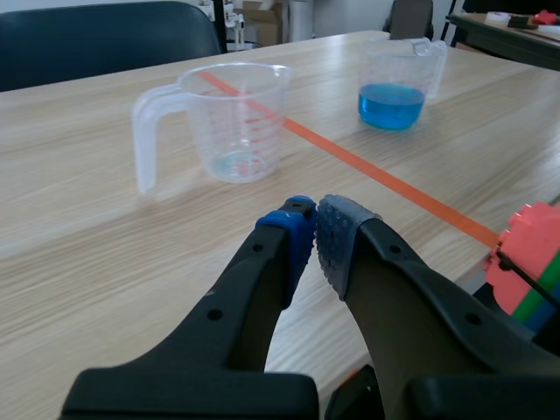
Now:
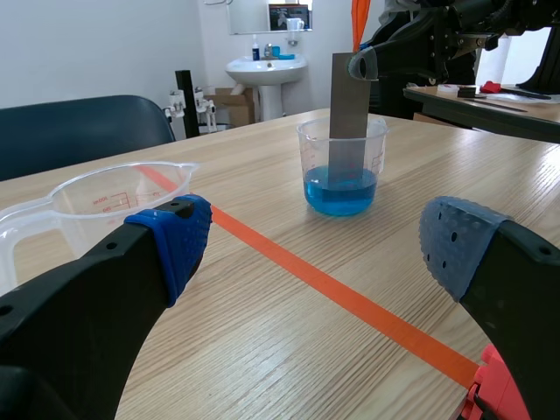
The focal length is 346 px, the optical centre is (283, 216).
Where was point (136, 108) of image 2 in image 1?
[187, 16]
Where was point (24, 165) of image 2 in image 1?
[85, 68]
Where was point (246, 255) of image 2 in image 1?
[315, 152]
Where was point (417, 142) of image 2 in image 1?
[462, 70]
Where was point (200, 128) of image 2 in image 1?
[228, 45]
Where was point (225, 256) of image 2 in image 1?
[297, 152]
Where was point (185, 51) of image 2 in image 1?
out of view
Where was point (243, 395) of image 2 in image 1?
hidden
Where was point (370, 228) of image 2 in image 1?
[418, 140]
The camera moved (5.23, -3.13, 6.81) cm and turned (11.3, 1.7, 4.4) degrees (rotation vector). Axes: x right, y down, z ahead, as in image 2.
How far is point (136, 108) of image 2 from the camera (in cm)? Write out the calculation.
Match in image 1: (187, 16)
Lens distortion: small
With the camera's turn undone = (187, 16) rotated by (-11.3, -1.7, -4.4) degrees = (173, 105)
Parallax in x = 173 - 136 = 37 px
Pixels from centre = 173 - 283 = -110 px
Depth = (focal length * move right - pixels from centre * move ahead) / parallax = (346 * 5.23 - (-110) * 6.81) / 37 = (1809.58 - (-749.1)) / 37 = 2558.68 / 37 = 69.2 cm
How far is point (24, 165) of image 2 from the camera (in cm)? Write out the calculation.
Match in image 1: (85, 68)
Lens distortion: small
With the camera's turn undone = (85, 68) rotated by (-11.3, -1.7, -4.4) degrees = (75, 156)
Parallax in x = 75 - 24 = 51 px
Pixels from centre = 75 - 283 = -208 px
Depth = (focal length * move right - pixels from centre * move ahead) / parallax = (346 * 5.23 - (-208) * 6.81) / 51 = (1809.58 - (-1416.48)) / 51 = 3226.06 / 51 = 63.3 cm
